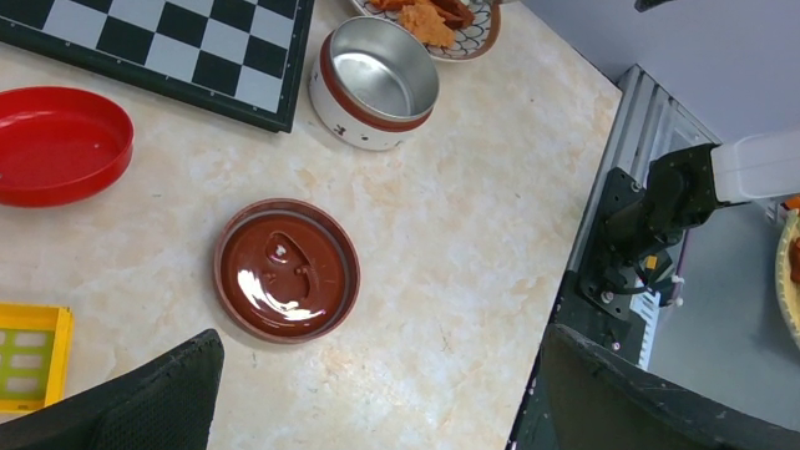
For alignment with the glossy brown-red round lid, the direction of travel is left.
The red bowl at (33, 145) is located 35.0 cm from the end effector's fingertips.
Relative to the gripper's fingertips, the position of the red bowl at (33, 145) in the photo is higher.
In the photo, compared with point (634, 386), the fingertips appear higher.
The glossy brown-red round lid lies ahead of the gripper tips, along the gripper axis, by 20.0 cm.
